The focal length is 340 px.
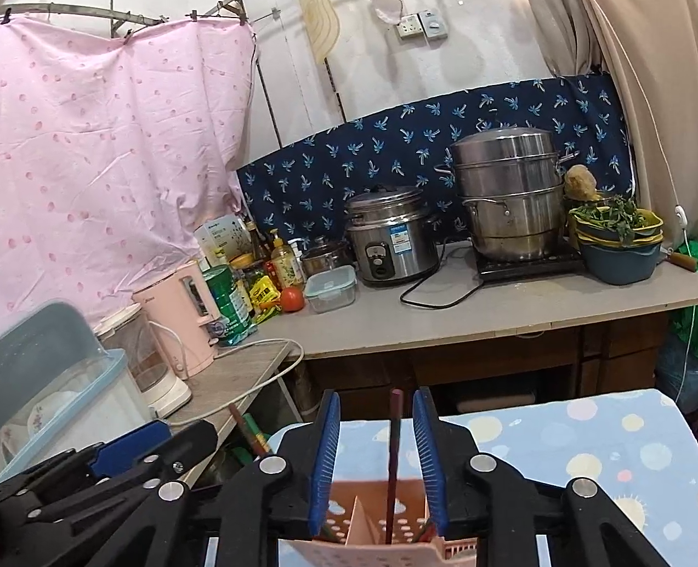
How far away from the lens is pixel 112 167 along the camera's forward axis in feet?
2.413

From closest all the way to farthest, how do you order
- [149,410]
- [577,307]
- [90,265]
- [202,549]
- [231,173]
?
[202,549], [149,410], [577,307], [90,265], [231,173]

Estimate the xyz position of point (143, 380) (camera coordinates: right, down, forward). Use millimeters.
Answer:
(-443, 193, 610)

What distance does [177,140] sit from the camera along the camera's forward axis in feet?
3.214

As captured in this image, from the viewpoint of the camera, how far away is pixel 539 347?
0.701m

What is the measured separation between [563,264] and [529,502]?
2.731 feet

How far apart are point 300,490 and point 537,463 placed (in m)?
0.400

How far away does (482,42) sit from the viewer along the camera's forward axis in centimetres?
94.9

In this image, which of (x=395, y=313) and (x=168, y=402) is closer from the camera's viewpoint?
(x=168, y=402)

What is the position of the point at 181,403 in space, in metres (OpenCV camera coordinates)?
(-0.349, 0.236, 0.607)

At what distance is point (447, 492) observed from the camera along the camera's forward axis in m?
0.065

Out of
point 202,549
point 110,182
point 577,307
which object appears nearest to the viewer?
point 202,549

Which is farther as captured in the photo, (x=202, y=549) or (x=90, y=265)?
(x=90, y=265)

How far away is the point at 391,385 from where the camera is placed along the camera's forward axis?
87.0 cm

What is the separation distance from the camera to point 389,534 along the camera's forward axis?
0.240m

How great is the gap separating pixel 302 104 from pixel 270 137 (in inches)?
7.69

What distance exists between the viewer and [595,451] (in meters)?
0.305

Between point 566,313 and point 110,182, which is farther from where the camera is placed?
point 110,182

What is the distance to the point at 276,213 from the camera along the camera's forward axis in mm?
1326

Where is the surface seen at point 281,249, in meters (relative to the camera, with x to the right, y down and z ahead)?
(-0.234, -0.118, 1.153)

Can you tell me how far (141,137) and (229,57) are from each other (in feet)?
1.657

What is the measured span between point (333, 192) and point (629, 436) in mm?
1151

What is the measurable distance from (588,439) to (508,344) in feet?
1.283
